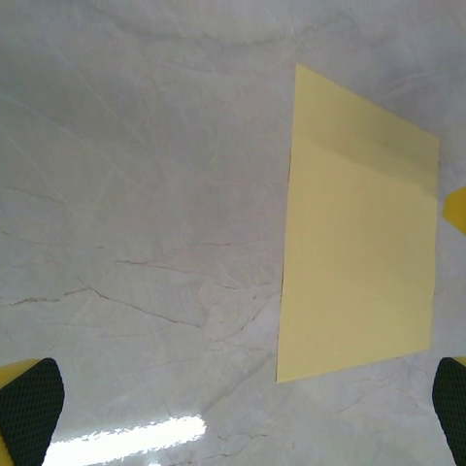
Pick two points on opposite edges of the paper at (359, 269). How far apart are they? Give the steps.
Actual span ≈ 19.6 cm
Endpoints: (353, 365), (370, 101)
Span in the image = √((370 − 353)² + (365 − 101)²) = 265 px
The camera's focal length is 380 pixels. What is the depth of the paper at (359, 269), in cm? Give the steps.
Depth = focal length × actual span / span in the image = 380 × 19.6 / 265 = 28.1 cm
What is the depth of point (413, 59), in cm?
32.9
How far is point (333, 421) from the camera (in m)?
0.259
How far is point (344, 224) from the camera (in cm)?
26.7
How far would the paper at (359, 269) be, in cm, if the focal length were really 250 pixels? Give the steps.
Depth = focal length × actual span / span in the image = 250 × 19.6 / 265 = 18.5 cm
